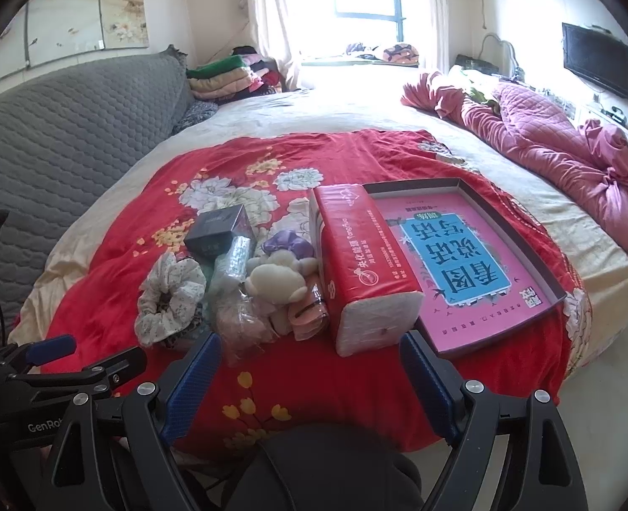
The distance from the camera to the spot at (133, 450) is 1.6 inches.
In this image, the depth of the spot at (180, 265) is roughly 9.7 inches.
Between the spot at (329, 301) and the spot at (193, 175), the one that lies farther from the camera is the spot at (193, 175).
Of the spot at (456, 135) and the spot at (483, 211), the camera is farther from the spot at (456, 135).
The spot at (99, 259) sits 15.5 inches from the camera.
